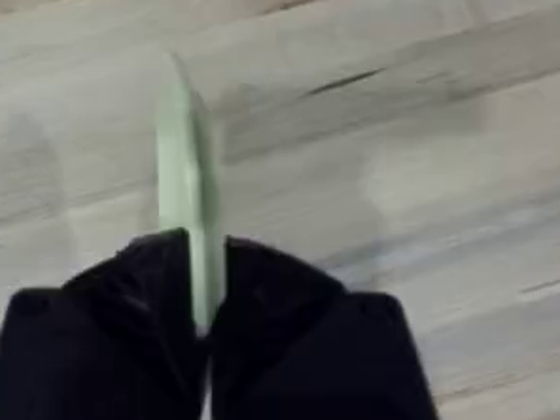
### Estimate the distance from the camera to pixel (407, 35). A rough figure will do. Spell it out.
Four hundred eighty-two millimetres.

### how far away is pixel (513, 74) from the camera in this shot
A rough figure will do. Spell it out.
Four hundred ninety-four millimetres.

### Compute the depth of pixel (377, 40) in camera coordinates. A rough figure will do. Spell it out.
Four hundred seventy-nine millimetres.

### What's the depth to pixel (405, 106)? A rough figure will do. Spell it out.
Four hundred eighty-three millimetres.

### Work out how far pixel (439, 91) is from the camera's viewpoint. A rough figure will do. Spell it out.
Four hundred eighty-seven millimetres.

